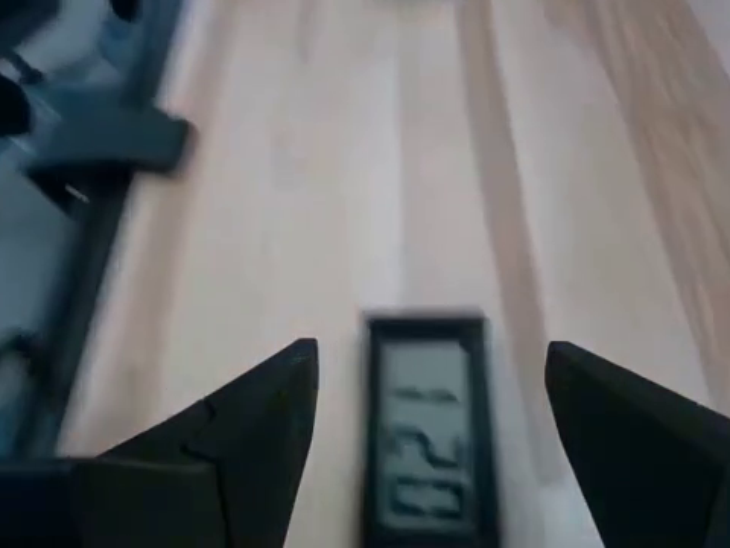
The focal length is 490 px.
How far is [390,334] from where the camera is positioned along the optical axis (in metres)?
0.14

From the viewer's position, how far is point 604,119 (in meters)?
0.18

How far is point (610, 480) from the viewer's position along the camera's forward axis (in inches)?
3.14

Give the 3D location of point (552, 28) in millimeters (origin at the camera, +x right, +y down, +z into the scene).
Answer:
(81, -106, 210)

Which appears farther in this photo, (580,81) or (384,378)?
(580,81)

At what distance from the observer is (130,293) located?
0.16m

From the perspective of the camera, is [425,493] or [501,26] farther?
[501,26]

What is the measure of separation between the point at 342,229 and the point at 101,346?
84mm

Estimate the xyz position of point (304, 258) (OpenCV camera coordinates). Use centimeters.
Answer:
(-2.0, -0.5, 16.5)

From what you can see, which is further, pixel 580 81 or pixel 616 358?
pixel 580 81

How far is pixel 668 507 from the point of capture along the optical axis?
0.216 ft

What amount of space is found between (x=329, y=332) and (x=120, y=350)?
0.06m

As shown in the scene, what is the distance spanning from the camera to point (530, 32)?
0.21 m

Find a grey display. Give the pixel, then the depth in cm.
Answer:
(423, 442), 12.3 cm

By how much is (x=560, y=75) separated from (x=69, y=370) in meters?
0.20

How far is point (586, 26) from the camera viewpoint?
0.21 meters

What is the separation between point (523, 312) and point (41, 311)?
152 mm

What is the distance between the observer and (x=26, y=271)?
0.551ft
